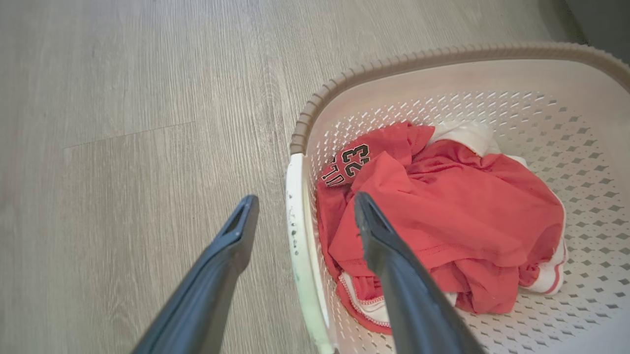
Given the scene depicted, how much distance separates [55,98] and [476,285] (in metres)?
0.620

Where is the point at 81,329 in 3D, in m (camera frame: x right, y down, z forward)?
(-0.276, 0.195, 0.268)

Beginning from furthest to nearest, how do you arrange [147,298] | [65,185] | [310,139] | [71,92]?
1. [71,92]
2. [65,185]
3. [147,298]
4. [310,139]

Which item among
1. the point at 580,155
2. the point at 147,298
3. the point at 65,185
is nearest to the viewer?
the point at 580,155

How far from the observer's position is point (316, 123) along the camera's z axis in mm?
197

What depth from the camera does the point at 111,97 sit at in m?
0.359

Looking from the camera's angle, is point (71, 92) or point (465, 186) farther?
point (71, 92)

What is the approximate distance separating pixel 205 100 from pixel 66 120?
21.7cm

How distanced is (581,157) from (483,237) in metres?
0.133

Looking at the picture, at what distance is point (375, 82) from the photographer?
215 mm

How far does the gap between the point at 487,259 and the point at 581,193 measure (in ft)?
0.394

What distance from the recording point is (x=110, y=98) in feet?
1.177

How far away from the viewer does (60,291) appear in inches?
10.91

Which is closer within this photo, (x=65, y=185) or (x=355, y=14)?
(x=65, y=185)

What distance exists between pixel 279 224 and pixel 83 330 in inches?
10.39

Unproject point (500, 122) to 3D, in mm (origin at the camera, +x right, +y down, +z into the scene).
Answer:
(217, -52, 272)

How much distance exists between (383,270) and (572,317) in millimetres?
247

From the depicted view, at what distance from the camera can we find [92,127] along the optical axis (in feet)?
1.134

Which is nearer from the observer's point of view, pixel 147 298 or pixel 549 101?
pixel 549 101

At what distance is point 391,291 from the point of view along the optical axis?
70mm

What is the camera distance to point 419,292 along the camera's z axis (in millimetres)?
61

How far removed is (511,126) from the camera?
0.268 metres

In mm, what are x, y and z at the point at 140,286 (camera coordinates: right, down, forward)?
(-207, 143, 280)
